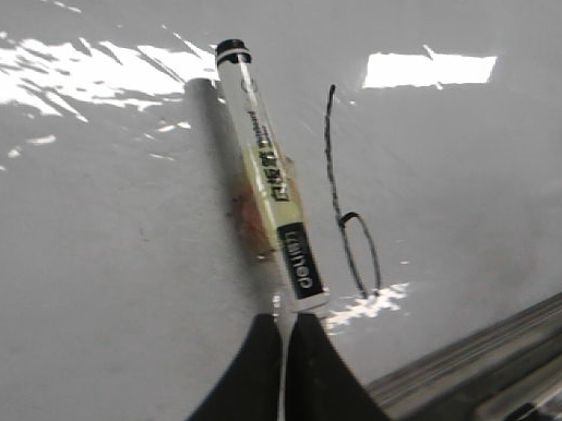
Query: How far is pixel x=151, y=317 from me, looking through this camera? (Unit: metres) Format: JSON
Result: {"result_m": 0.215}
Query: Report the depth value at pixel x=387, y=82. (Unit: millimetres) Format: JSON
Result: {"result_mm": 311}
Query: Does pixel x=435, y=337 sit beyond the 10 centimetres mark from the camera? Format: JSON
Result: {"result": true}
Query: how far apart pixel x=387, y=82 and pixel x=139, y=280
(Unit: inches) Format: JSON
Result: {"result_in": 7.2}
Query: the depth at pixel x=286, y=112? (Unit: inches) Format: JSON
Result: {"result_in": 10.6}
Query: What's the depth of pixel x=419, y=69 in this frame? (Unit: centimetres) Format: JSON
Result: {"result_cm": 32.7}
